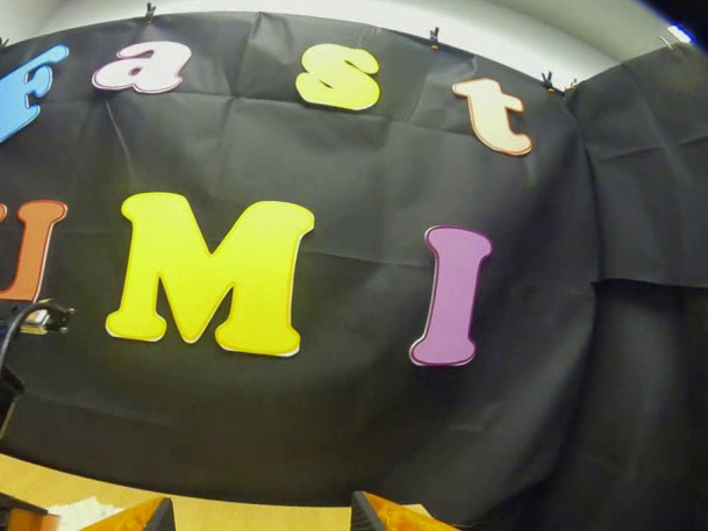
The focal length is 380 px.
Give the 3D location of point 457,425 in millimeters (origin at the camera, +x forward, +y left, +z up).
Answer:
(715, -241, -371)

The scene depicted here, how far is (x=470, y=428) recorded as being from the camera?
0.721 meters

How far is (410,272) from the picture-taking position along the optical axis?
0.714 meters

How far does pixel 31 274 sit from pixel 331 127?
0.702 metres

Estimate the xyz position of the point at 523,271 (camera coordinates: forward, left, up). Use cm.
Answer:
(78.0, -38.4, 0.3)

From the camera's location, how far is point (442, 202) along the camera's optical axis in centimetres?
75.9

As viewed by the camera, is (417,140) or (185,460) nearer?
(185,460)

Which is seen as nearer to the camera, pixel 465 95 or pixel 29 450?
pixel 29 450

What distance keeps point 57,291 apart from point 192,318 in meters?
0.282

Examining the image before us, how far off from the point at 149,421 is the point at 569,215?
3.549 ft

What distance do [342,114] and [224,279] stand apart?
0.482 metres

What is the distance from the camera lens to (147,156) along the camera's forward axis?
0.639 m

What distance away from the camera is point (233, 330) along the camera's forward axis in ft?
2.030

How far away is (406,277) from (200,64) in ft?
2.386

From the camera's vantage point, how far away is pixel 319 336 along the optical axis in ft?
2.157

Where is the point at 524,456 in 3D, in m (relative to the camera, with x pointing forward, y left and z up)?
(0.745, -0.460, -0.490)

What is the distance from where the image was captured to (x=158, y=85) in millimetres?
688

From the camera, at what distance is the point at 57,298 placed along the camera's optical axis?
1.751ft

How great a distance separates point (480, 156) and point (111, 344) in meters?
0.898

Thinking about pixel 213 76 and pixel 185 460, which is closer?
pixel 185 460

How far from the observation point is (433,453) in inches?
27.51
